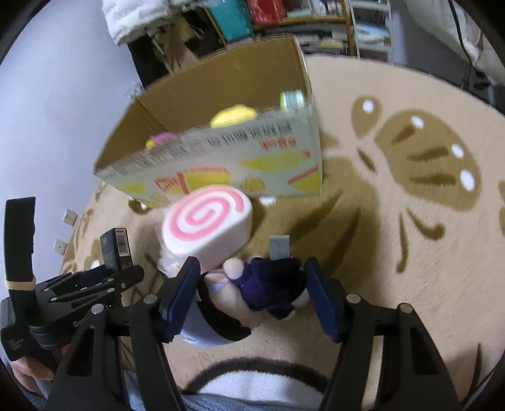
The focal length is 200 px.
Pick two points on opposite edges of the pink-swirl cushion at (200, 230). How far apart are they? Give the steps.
Physical size ≈ 7.9 cm
Opposite edges: (171, 254), (246, 195)
Size in pixels = √((246 − 171)² + (254 − 195)²) = 95 px
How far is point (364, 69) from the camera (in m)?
0.254
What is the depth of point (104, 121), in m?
0.853
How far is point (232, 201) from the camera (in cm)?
16.3
